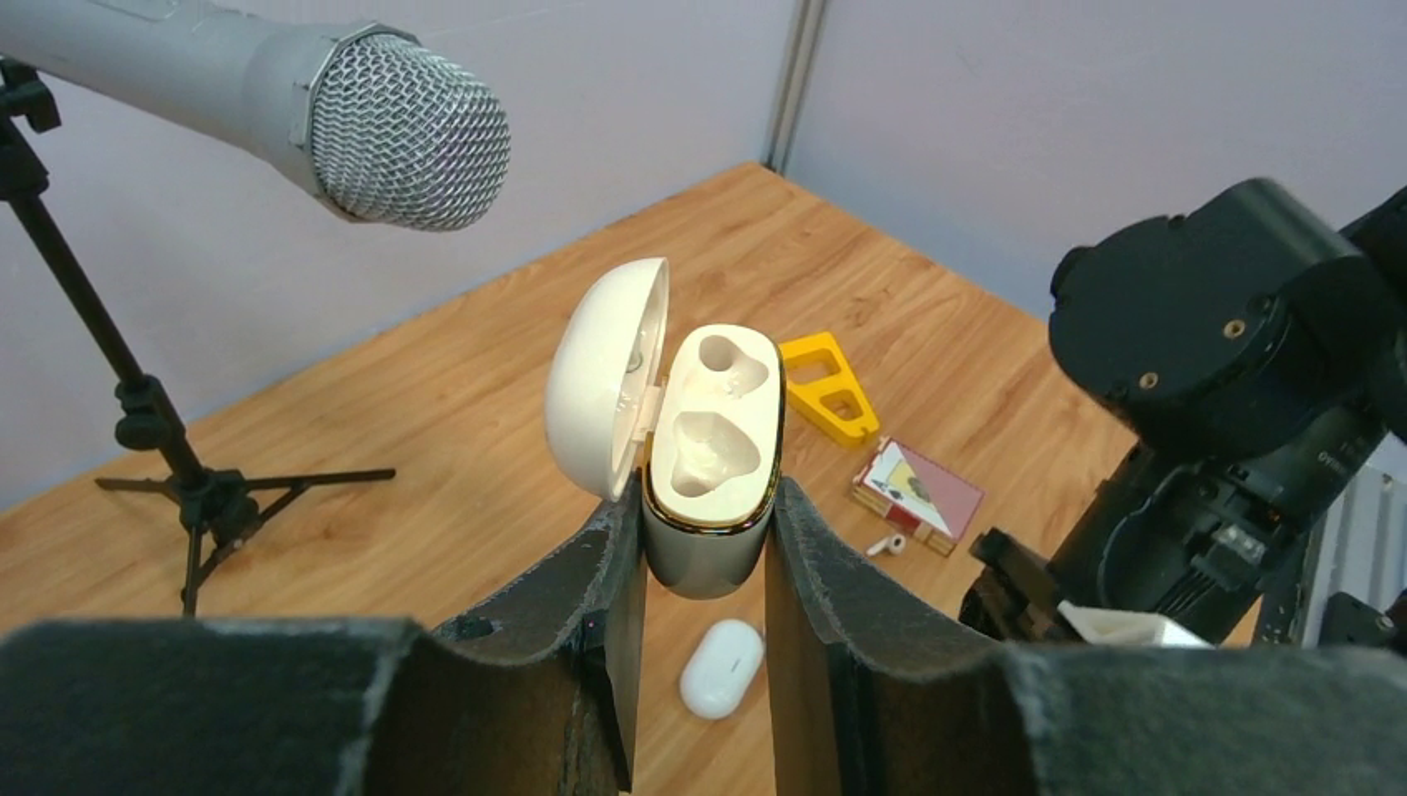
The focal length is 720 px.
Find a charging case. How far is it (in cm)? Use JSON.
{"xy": [701, 418], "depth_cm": 12.5}
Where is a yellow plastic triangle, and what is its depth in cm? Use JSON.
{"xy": [828, 397], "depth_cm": 65.1}
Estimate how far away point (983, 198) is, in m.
0.84
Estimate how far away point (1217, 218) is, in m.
0.19
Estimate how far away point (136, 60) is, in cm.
18.6
